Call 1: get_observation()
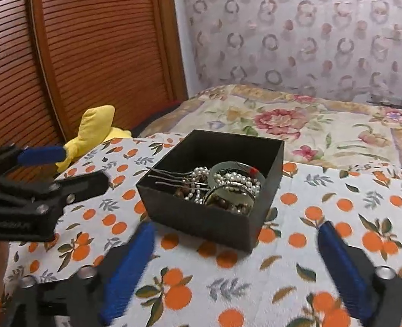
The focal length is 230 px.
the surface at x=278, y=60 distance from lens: 1816 mm.
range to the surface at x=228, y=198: 249 mm.
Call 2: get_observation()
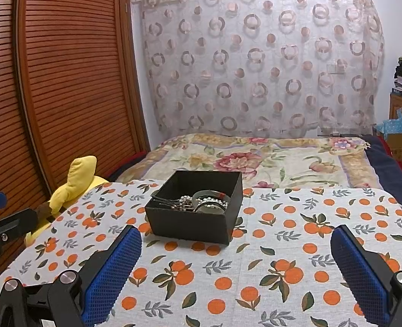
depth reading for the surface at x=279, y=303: 218 mm.
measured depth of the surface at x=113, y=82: 1252 mm.
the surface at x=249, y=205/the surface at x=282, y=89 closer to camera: The surface at x=249, y=205.
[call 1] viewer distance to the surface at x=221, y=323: 161 mm.
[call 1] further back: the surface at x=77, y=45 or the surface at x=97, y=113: The surface at x=77, y=45.
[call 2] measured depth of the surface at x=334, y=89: 1777 mm.
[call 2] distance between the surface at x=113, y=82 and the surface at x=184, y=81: 1078 mm.
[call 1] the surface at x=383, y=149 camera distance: 722 mm.
